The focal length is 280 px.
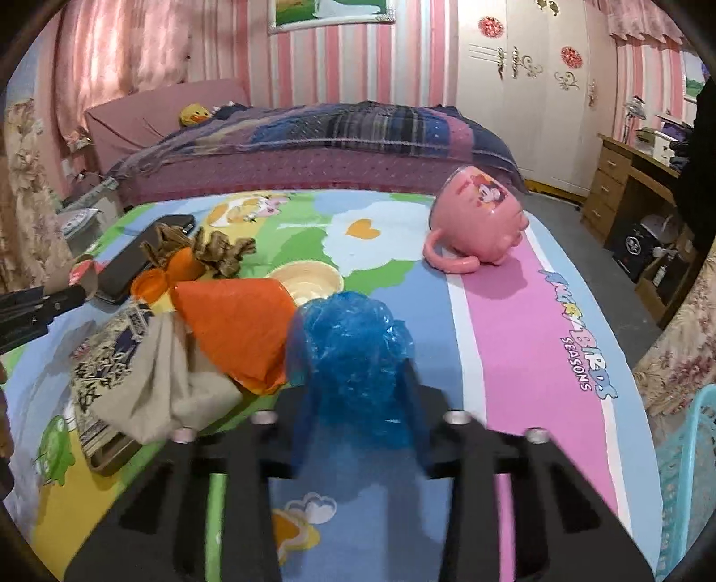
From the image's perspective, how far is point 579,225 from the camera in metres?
1.507

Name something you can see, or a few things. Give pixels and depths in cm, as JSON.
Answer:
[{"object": "crumpled blue plastic wad", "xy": [354, 358], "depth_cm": 10.7}]

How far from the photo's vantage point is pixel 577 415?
11.9cm

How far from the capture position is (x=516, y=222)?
198mm

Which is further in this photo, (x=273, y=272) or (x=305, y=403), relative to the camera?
(x=273, y=272)

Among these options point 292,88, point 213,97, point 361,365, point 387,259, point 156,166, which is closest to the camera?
point 361,365

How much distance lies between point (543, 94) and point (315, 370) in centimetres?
259.3

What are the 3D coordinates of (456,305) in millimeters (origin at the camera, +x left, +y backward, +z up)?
(-72, -196, -9)

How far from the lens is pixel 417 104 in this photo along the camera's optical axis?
2229mm

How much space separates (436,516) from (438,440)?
0.226 feet

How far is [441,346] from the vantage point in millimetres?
169

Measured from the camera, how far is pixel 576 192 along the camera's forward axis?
184.1 centimetres

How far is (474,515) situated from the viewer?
3.9cm

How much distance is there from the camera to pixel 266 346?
14.5cm

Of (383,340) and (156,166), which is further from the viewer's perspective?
(156,166)

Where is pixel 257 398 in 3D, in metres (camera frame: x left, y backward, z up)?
(0.057, -0.140, -0.059)

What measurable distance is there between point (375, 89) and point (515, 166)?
217.1cm

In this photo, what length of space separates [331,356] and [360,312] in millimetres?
24
